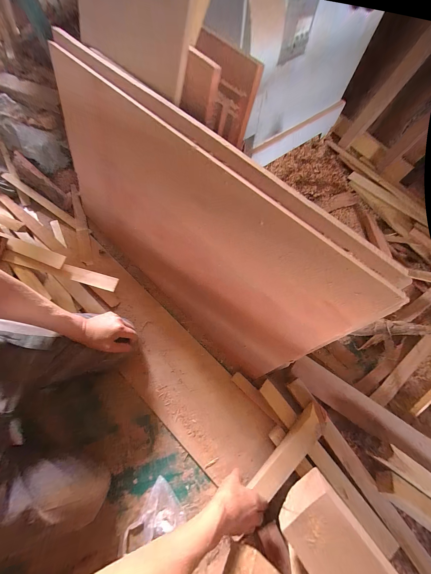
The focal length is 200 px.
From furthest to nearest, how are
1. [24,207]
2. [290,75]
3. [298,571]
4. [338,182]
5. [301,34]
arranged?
[338,182] > [24,207] > [290,75] > [301,34] > [298,571]

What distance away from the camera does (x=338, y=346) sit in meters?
0.643

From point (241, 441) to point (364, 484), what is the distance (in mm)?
301

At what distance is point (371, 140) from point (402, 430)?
3.732 ft

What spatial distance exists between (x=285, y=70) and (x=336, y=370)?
0.931 m

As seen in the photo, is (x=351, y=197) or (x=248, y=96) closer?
(x=248, y=96)

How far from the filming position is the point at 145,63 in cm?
41.1

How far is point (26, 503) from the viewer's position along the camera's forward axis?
37.2cm

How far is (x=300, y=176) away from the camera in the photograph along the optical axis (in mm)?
899

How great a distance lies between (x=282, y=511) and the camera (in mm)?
410

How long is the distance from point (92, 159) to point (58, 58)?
9.14 inches

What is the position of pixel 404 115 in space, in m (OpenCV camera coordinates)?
(0.779, -0.704, 0.830)

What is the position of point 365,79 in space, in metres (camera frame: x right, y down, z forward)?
(0.607, -0.843, 0.818)

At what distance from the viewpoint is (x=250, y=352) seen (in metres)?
0.556

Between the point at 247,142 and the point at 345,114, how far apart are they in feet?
1.897

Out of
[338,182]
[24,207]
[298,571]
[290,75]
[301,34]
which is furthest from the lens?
[338,182]

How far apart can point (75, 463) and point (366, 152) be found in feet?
5.062

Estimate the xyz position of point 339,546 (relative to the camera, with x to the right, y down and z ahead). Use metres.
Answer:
(0.223, 0.465, 0.362)

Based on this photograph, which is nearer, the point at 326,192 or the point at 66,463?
the point at 66,463

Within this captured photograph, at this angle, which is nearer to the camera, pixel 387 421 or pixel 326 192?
pixel 387 421

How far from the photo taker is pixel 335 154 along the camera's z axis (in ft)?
3.197

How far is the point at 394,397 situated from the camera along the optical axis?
1.961 ft

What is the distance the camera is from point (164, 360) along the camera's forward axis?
2.099 feet
